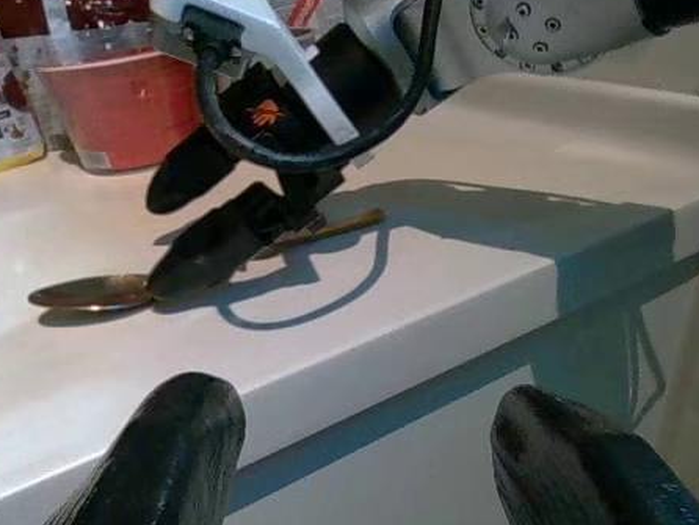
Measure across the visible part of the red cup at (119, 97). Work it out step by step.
True size ≈ 7.9 cm
Opposite edges: (113, 58), (131, 168)
Apparent size = √((131 - 113)² + (168 - 58)²) = 111 px
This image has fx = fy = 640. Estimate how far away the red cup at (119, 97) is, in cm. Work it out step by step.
Depth = focal length × true size / apparent size = 640 × 7.9 / 111 = 45.5 cm
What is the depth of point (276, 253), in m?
0.343
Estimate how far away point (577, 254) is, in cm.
30.5
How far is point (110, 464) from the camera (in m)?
0.073
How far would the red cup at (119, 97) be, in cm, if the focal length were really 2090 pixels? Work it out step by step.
Depth = focal length × true size / apparent size = 2090 × 7.9 / 111 = 148.7 cm
